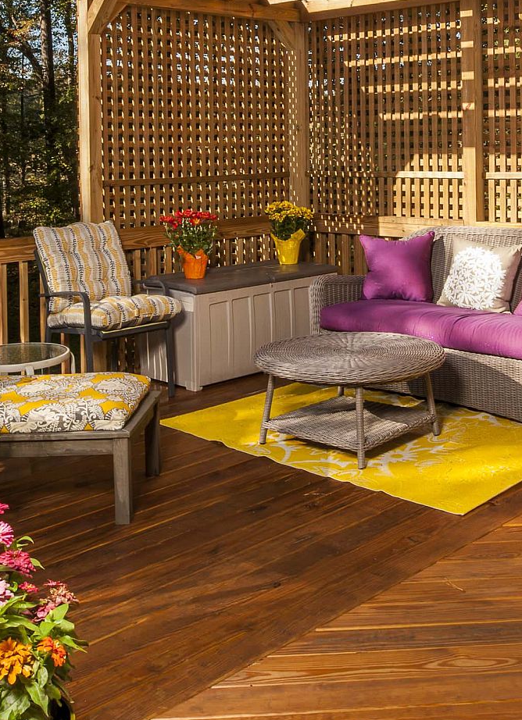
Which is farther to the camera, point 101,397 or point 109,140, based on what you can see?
point 109,140

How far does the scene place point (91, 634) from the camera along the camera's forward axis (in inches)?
120

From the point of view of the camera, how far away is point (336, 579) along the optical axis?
3.36 m

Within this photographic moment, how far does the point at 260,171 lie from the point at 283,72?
0.81 metres

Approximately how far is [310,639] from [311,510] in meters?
1.12

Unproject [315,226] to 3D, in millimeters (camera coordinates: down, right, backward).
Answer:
(-1019, 417, -7535)

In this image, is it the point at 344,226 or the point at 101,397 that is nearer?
the point at 101,397

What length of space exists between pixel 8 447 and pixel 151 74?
3.58 meters

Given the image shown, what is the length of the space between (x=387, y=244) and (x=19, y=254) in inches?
86.7

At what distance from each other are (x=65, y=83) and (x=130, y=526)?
10827 mm

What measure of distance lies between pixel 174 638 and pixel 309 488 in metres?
1.42

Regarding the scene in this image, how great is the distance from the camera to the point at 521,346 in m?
5.01

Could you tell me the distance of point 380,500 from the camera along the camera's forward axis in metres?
4.11

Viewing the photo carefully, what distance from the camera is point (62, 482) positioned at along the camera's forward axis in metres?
4.55

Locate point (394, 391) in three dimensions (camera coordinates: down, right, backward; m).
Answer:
(0.18, 0.77, -5.70)

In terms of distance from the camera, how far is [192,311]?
19.7ft

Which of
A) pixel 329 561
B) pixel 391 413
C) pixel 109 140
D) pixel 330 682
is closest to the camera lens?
pixel 330 682

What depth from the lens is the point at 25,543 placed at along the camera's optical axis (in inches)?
149

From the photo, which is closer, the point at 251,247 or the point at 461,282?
the point at 461,282

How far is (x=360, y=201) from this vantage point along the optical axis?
719 cm

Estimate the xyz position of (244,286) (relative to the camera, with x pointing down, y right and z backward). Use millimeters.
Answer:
(-464, -98, -6223)

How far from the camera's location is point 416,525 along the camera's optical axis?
12.5 ft

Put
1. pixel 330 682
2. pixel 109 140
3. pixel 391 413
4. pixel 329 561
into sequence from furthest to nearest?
pixel 109 140, pixel 391 413, pixel 329 561, pixel 330 682
